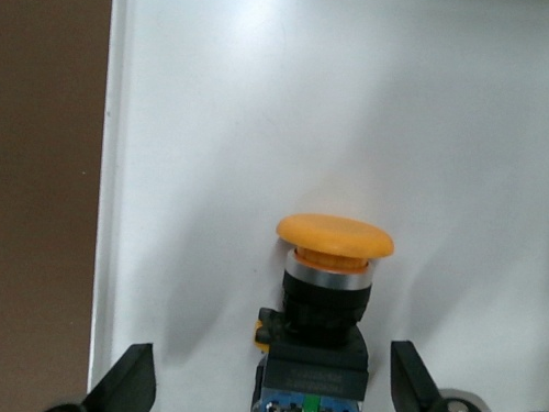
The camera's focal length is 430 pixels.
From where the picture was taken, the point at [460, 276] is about 17.9 cm away.
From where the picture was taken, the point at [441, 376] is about 18.5 cm away.
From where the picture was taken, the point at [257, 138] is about 17.4 cm away.
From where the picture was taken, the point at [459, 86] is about 16.9 cm away.
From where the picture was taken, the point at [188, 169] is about 17.7 cm away.
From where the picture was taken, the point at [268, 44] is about 16.9 cm away.
